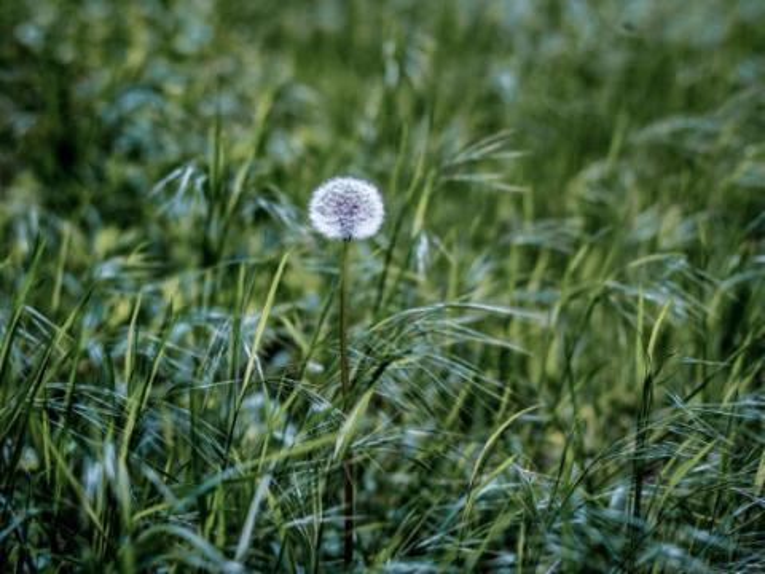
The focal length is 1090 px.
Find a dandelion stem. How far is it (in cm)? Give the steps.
Position in the image: (346, 405)
Opposite edges: (343, 243), (349, 565)
Size in pixels = √((349 − 343)² + (565 − 243)²) = 322 px
Actual size ≈ 18.9 cm
Distance = focal length × actual size / size in pixels = 1090 × 18.9 / 322 = 64.0 cm
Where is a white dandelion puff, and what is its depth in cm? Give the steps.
Position in the image: (346, 209)
Opposite edges: (309, 206), (384, 211)
Size in pixels = √((384 − 309)² + (211 − 206)²) = 75 px
Actual size ≈ 4.5 cm
Distance = focal length × actual size / size in pixels = 1090 × 4.5 / 75 = 65.4 cm
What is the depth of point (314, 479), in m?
0.65
